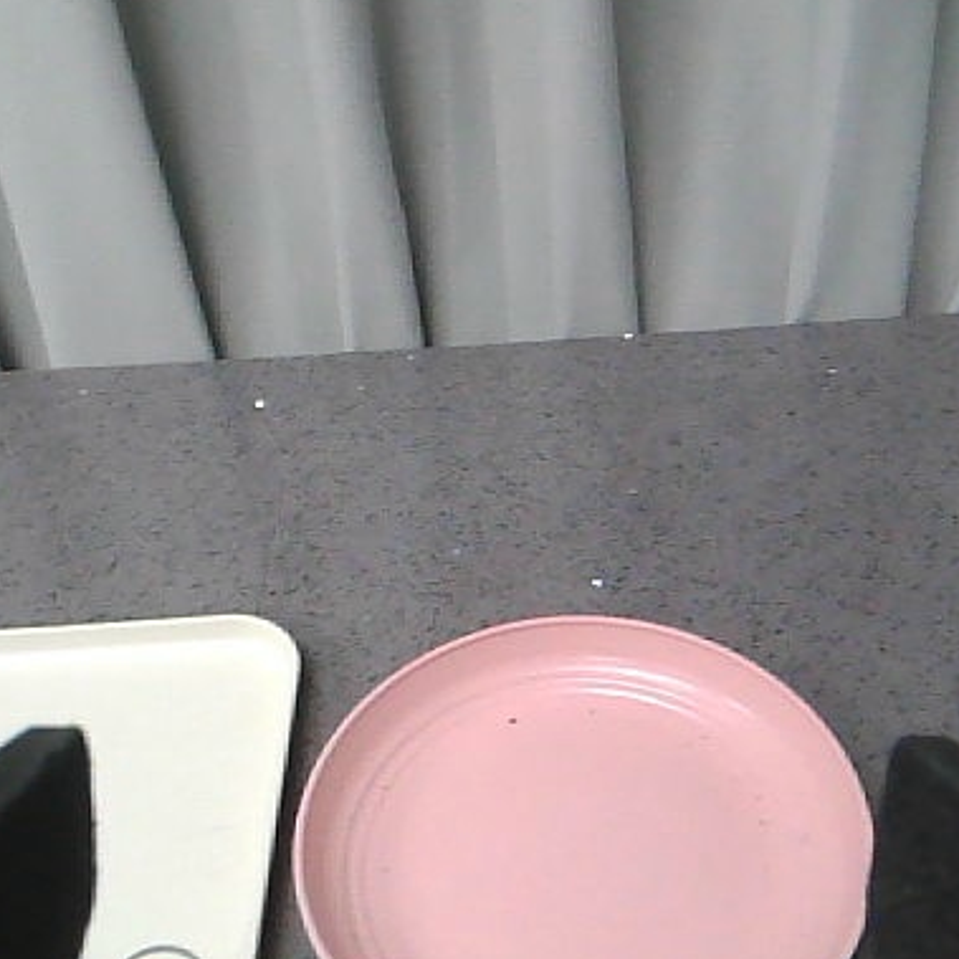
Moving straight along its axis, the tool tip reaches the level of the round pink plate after 28.6 cm.
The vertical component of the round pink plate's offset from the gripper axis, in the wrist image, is 20.7 cm down.
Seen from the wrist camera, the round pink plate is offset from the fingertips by 3.6 cm right.
